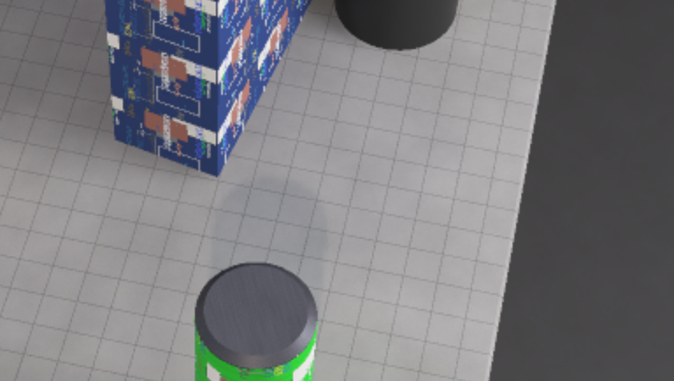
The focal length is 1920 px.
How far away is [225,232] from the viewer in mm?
1000

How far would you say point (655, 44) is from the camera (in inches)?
74.99

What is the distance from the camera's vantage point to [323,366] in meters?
0.960

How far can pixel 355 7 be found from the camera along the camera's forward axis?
1.058m

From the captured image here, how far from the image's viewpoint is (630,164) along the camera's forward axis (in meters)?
1.823
